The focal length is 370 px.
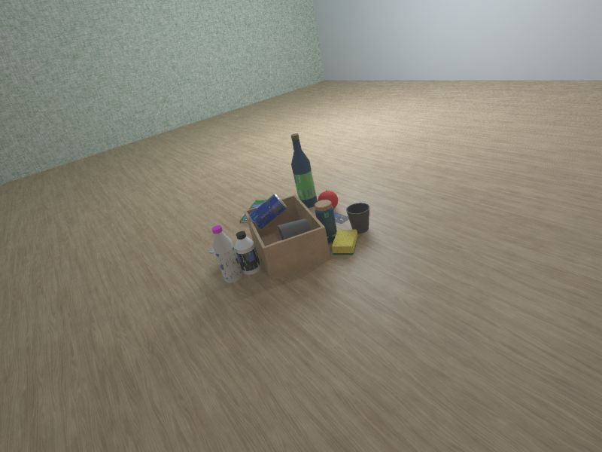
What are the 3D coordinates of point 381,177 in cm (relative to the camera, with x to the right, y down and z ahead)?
(35.9, -21.8, 168.0)

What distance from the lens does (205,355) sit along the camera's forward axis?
94.0 cm

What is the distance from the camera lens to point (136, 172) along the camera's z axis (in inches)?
100.41

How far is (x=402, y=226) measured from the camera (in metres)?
1.29

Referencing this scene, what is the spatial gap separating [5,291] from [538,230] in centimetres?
188.8

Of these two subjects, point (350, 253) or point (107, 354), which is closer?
point (107, 354)

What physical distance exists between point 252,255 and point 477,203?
2.655 ft

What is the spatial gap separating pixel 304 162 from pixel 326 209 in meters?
0.32

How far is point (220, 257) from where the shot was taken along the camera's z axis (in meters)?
1.15

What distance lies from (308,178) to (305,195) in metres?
0.07

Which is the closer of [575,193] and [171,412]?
[171,412]

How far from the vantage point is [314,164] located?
199.3 cm

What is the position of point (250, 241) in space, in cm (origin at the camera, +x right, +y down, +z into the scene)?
(-16.0, 4.9, 118.4)

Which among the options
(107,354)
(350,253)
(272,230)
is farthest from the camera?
(272,230)

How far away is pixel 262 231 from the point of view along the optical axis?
55.54 inches

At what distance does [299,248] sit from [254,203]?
1.930ft

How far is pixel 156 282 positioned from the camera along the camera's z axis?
128.5 centimetres

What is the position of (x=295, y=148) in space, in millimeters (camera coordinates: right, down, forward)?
(-22, -302, 1455)

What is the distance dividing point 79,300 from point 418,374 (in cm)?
111.7

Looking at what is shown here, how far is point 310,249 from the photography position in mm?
1159

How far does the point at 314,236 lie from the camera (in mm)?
1144

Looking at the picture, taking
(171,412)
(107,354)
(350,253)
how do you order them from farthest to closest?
(350,253), (107,354), (171,412)

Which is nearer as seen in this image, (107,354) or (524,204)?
(107,354)
